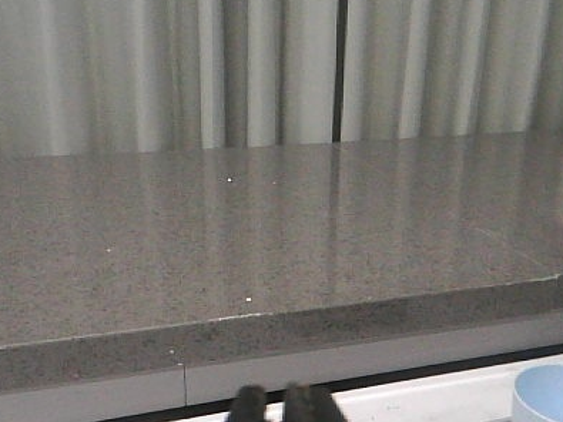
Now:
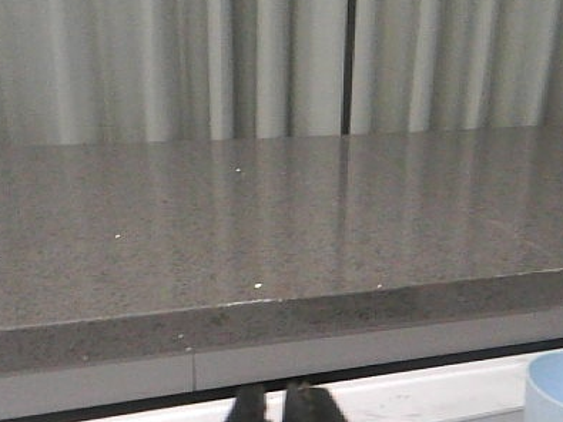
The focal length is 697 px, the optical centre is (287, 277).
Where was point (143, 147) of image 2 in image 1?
[134, 158]
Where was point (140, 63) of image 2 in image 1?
[130, 73]
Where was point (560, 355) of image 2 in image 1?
[548, 367]
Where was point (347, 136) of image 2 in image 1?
[337, 143]
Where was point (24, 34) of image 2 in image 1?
[14, 46]
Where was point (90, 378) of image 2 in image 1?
[81, 395]
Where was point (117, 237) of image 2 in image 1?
[108, 251]
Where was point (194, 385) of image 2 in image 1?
[185, 400]
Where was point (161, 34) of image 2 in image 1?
[151, 44]
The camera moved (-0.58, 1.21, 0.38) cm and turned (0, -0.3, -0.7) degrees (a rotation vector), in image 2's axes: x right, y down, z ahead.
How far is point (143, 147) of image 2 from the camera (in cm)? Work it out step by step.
Same point in image 1: (134, 158)
Lens distortion: small
With the camera's turn undone = (134, 158) rotated by (0, 0.3, 0.7) degrees = (139, 156)
Disparity in y = 156 - 147 = 9 px, too small to triangulate
Estimated depth ~ 112.4 cm
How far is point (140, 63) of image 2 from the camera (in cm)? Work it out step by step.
Same point in image 1: (130, 73)
Lens distortion: small
With the camera's turn undone = (130, 73) rotated by (0, 0.3, 0.7) degrees = (136, 71)
Disparity in y = 71 - 63 = 8 px, too small to triangulate
Estimated depth ~ 111.8 cm
